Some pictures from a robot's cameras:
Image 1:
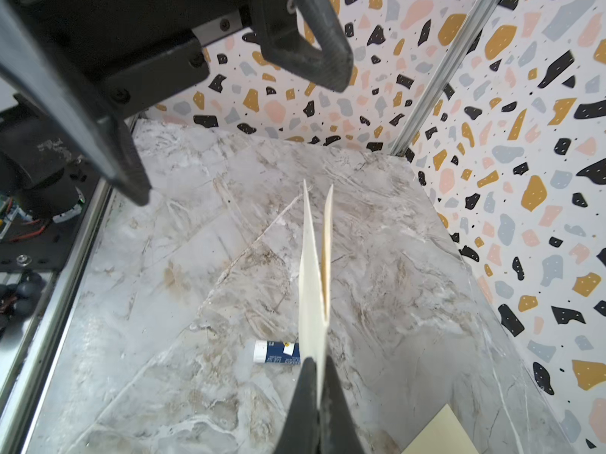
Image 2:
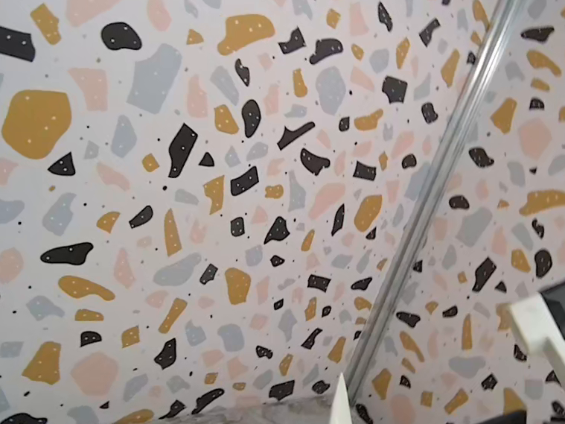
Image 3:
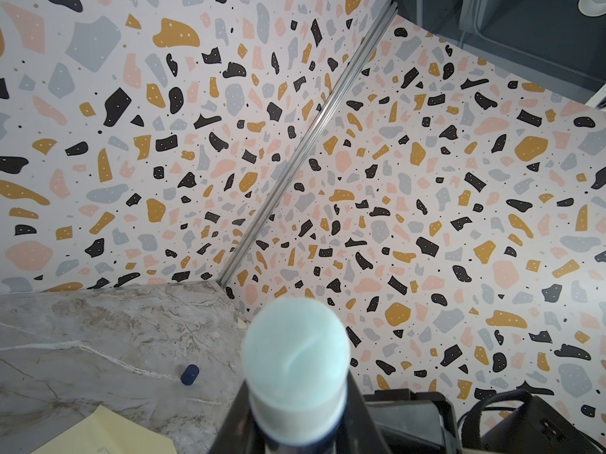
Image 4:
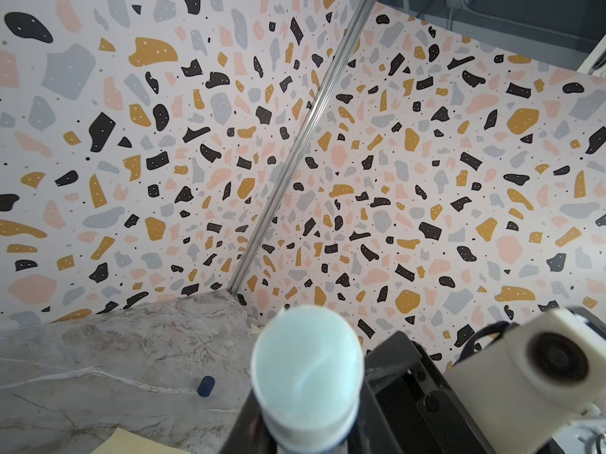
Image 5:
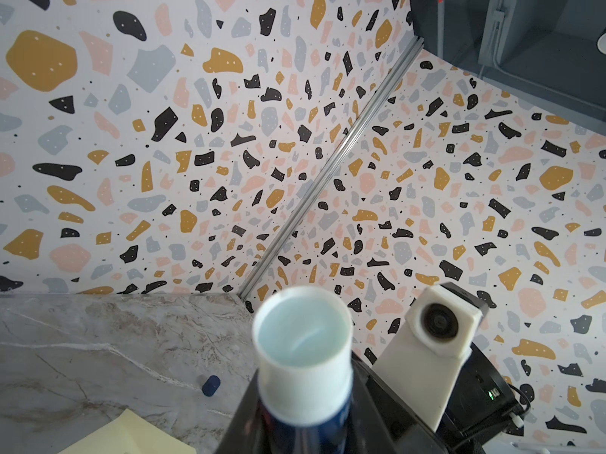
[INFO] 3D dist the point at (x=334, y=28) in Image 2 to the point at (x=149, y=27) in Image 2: 244 mm
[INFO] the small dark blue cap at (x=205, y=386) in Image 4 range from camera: 487 mm
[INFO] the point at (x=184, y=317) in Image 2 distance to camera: 683 mm
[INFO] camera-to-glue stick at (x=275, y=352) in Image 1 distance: 339 mm
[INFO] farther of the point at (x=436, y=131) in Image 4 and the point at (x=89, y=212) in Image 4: the point at (x=436, y=131) in Image 4
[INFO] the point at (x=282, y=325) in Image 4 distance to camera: 61 mm
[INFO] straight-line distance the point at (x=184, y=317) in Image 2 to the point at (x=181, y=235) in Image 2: 115 mm
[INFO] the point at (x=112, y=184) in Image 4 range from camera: 472 mm
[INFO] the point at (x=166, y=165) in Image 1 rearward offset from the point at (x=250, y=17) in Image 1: 367 mm
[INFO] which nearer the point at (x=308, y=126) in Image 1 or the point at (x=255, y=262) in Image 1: the point at (x=255, y=262) in Image 1
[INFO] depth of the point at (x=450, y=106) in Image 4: 664 mm
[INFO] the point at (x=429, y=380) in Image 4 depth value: 147 mm
